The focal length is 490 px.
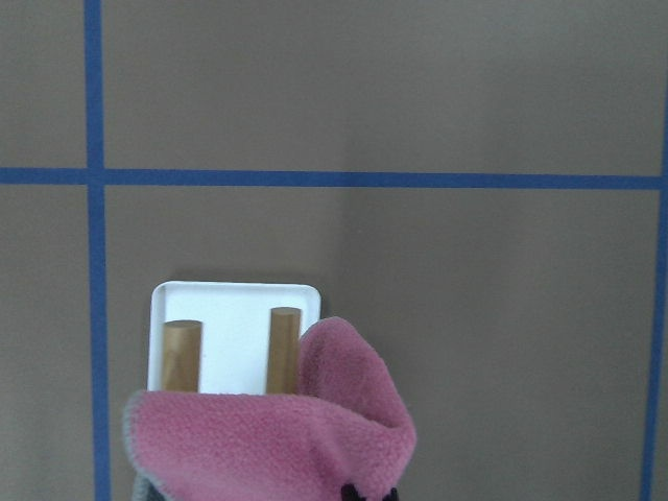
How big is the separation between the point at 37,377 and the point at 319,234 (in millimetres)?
202

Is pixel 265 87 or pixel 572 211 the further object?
pixel 572 211

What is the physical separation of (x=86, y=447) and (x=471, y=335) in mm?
271

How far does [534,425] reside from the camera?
1.184 feet

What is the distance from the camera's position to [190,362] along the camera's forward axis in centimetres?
18.7

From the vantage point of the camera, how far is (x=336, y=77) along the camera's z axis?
32.1cm

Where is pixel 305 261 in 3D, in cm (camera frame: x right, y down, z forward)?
(-2.0, 0.5, 32.7)

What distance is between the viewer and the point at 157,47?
0.996 feet

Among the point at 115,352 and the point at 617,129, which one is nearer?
the point at 115,352

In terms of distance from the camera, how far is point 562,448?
0.36 m

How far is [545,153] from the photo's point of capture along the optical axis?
34.6cm

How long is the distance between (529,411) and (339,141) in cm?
24.1

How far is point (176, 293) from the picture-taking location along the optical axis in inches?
12.41

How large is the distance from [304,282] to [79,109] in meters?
0.18

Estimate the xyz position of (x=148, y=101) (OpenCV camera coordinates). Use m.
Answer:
(-0.117, -0.095, 0.305)

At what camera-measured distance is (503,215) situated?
1.133ft

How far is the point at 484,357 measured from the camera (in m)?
0.35

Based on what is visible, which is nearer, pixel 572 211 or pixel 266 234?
pixel 266 234

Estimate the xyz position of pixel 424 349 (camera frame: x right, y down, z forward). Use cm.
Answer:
(6.4, 6.8, 34.4)

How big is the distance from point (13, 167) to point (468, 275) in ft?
1.00

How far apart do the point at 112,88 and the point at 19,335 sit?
0.17m
